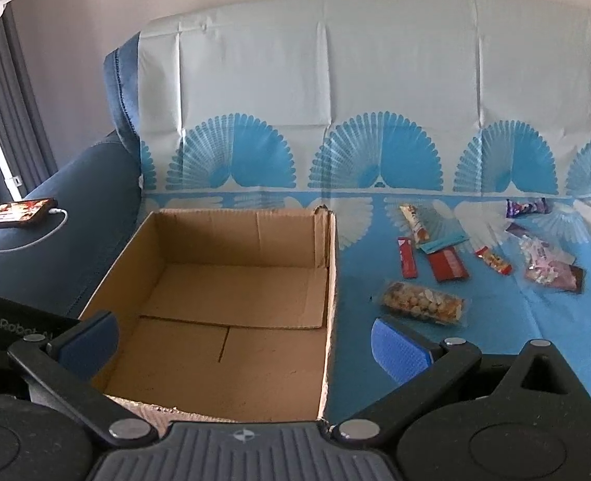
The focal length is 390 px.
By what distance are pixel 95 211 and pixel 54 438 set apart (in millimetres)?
685

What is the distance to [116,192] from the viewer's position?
0.712m

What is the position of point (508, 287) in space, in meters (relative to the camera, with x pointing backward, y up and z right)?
(-0.563, -0.079, 0.349)

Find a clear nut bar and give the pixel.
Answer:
(424, 304)

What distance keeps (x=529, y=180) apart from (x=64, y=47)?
1.263 metres

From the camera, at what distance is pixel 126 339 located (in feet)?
1.594

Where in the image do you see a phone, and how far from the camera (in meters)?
[16, 212], 0.530 meters

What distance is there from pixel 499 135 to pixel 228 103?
0.578 m

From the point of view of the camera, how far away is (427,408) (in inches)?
2.71

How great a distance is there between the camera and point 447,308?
1.722 feet

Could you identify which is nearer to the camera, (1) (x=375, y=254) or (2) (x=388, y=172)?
(1) (x=375, y=254)

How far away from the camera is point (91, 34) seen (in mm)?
856

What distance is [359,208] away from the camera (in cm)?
75.7

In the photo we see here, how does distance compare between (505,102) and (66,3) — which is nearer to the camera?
(505,102)

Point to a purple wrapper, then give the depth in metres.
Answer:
(526, 206), 0.716 metres

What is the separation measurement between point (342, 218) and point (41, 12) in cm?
102.5

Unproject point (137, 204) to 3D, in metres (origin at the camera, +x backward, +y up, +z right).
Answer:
(-0.782, 0.076, -0.336)

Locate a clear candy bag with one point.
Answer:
(549, 269)

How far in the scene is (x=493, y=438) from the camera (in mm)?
53

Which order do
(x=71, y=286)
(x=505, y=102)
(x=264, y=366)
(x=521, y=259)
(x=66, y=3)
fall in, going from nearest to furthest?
1. (x=264, y=366)
2. (x=71, y=286)
3. (x=521, y=259)
4. (x=505, y=102)
5. (x=66, y=3)

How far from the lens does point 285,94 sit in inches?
29.22
